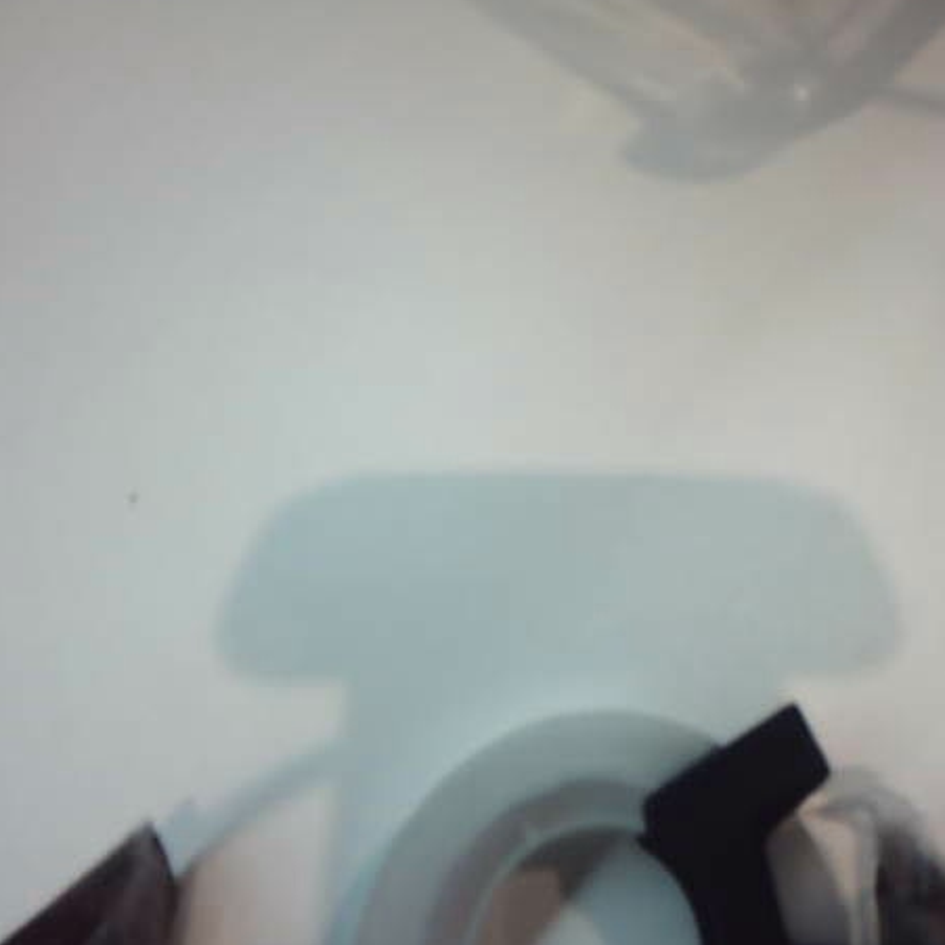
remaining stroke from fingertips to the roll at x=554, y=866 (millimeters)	8
